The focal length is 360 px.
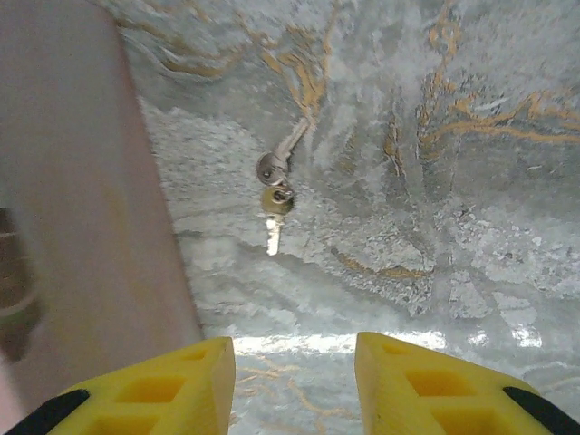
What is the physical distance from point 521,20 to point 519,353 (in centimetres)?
11.9

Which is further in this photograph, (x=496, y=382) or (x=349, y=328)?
(x=349, y=328)

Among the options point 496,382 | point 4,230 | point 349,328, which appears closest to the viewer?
point 496,382

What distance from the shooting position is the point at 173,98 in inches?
5.95

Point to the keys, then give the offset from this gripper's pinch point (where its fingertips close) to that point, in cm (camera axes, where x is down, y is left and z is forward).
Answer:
[274, 194], offset (-4.5, 0.8, 5.4)

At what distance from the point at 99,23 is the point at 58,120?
55 millimetres

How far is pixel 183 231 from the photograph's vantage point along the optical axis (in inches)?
6.45

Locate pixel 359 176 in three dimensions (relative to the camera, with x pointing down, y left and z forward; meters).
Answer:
(-0.016, -0.026, 0.137)

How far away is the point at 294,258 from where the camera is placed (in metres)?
0.152

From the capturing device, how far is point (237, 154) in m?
0.149

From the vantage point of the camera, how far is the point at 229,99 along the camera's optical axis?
0.144 metres

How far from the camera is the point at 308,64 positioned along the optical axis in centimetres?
13.3

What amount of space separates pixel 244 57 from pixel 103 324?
0.111 meters

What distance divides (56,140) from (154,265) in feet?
0.198

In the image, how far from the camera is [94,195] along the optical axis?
124mm

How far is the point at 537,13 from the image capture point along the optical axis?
11.1 centimetres

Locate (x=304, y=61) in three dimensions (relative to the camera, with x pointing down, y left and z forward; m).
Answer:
(-0.059, -0.005, 0.133)

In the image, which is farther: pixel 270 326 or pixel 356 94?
pixel 270 326
